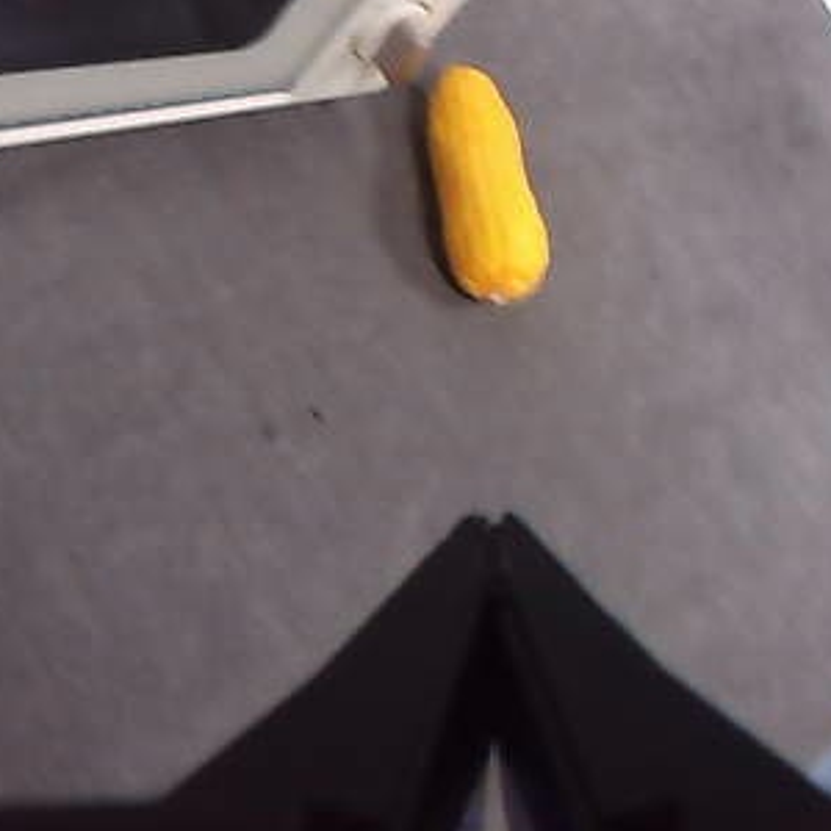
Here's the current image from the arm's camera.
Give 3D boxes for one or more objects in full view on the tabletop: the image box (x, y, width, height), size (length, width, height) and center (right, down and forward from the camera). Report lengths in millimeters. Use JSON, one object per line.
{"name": "yellow zucchini", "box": [427, 66, 121, 239], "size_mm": [125, 40, 45], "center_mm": [25, -109, 601]}

